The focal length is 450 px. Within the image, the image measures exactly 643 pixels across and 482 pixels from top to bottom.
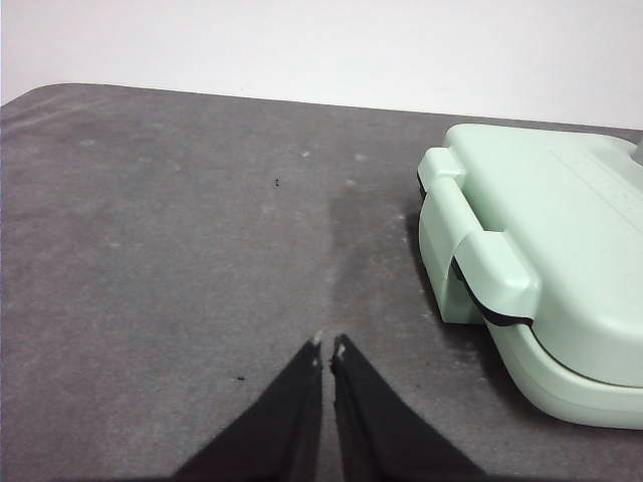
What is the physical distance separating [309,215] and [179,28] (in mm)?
398

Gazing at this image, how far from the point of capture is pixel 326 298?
1.044ft

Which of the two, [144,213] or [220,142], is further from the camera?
[220,142]

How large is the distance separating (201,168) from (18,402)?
0.945ft

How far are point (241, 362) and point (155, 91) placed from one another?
54.1 centimetres

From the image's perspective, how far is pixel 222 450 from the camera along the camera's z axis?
72mm

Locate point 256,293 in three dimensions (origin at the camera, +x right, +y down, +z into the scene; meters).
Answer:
(-0.050, 0.036, 0.316)

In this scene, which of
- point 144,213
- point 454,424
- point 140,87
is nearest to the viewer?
point 454,424

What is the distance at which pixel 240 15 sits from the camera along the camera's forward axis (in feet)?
2.061

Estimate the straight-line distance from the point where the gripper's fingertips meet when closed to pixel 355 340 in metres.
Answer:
0.168

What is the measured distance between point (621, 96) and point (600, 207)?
563 mm

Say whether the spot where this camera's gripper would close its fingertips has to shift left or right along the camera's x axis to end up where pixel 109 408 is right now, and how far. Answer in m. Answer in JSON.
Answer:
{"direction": "left", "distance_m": 0.113}

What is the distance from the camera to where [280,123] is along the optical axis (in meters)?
0.610

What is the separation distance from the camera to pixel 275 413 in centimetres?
8.3

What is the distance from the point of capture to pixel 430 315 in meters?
0.313

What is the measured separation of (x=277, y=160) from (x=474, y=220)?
0.282 m

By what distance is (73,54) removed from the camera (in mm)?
647

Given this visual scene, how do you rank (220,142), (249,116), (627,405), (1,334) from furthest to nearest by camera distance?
(249,116)
(220,142)
(1,334)
(627,405)

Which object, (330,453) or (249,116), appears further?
(249,116)

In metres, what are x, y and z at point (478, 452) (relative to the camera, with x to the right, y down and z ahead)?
(0.075, 0.107, 0.231)

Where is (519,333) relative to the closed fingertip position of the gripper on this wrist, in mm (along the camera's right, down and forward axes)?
(94, 17, 106)

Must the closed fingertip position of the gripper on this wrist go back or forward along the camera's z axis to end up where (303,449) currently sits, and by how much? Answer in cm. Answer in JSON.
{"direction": "back", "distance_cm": 3.4}

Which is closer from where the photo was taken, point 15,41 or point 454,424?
point 454,424

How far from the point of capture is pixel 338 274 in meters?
0.343

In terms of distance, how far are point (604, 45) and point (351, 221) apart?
1.745ft

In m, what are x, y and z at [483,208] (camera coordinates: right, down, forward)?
(0.098, -0.021, 0.289)

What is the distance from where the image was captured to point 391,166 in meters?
0.521
